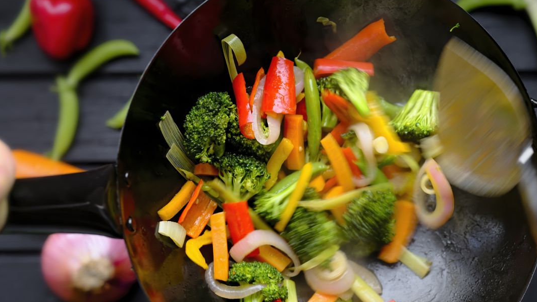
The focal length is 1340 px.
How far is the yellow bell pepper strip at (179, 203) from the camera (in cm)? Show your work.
Edges: (195, 184), (160, 219)
Real size: about 3.5 cm
Size in pixels = sqrt((195 - 160)^2 + (219 - 184)^2) = 49 px
Distance = focal length * real size / size in pixels = 1340 * 3.5 / 49 = 95.7 cm
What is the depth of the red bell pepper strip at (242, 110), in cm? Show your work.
Edges: (238, 73), (248, 138)
Real size: about 4.7 cm
Size in pixels = sqrt((248 - 238)^2 + (138 - 73)^2) = 66 px
Distance = focal length * real size / size in pixels = 1340 * 4.7 / 66 = 95.4 cm
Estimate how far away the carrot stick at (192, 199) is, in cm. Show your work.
Edges: (202, 181), (179, 223)
Real size: about 3.4 cm
Size in pixels = sqrt((202 - 179)^2 + (223 - 181)^2) = 48 px
Distance = focal length * real size / size in pixels = 1340 * 3.4 / 48 = 94.9 cm
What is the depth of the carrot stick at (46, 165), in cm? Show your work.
Edges: (15, 174), (83, 169)
Real size: about 5.2 cm
Size in pixels = sqrt((83 - 15)^2 + (174 - 169)^2) = 68 px
Distance = focal length * real size / size in pixels = 1340 * 5.2 / 68 = 102.5 cm
